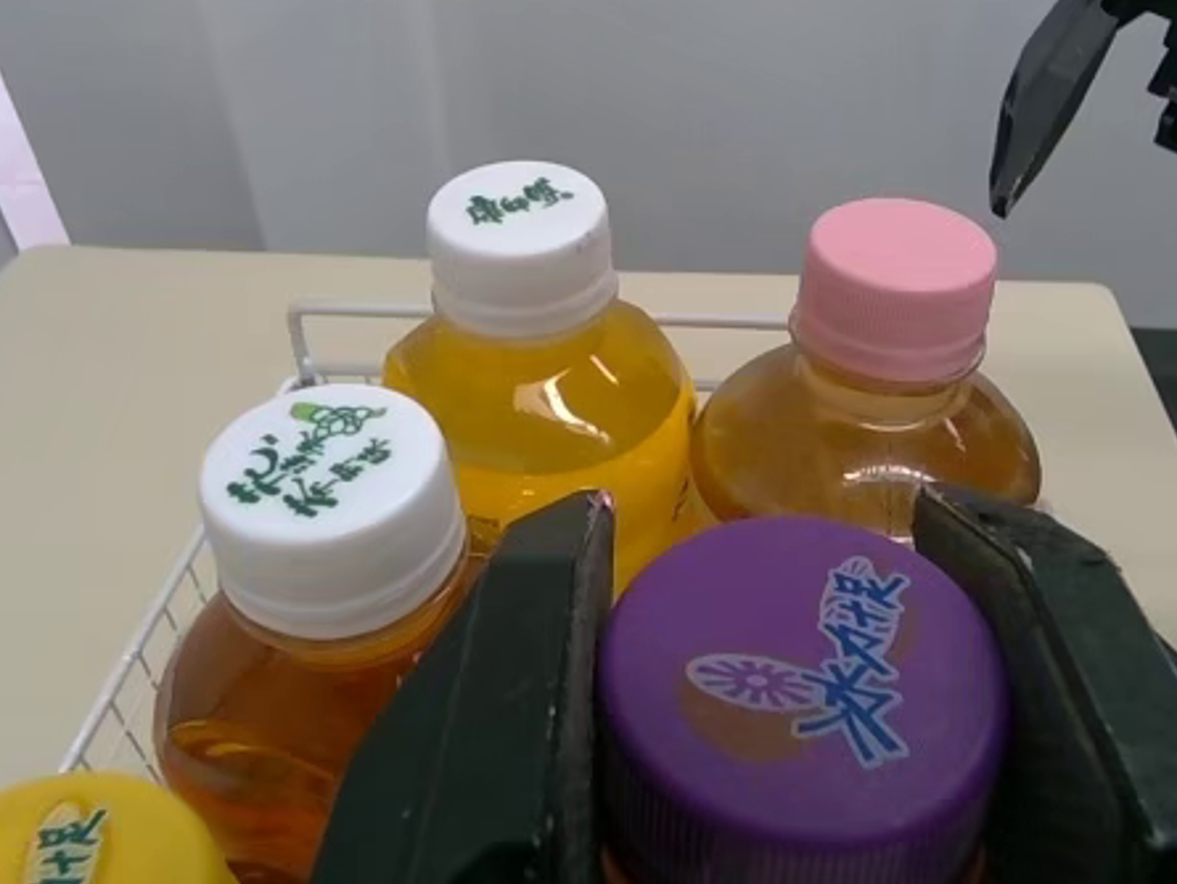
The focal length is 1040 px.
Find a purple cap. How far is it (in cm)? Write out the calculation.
Pixel: (805, 689)
Edge pixels: (604, 747), (1001, 747)
Size in pixels = 1001 - 604 = 397 px
Physical size ≈ 2.7 cm
Distance = focal length × physical size / size in pixels = 1040 × 2.7 / 397 = 7.1 cm
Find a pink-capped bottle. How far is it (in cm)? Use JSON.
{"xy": [874, 406], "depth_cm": 15.2}
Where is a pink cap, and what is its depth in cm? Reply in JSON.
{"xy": [916, 318], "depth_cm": 13.9}
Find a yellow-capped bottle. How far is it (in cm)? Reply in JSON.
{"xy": [556, 393], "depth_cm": 17.2}
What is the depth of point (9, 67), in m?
0.77
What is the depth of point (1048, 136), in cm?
20.2
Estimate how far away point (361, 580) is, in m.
0.12
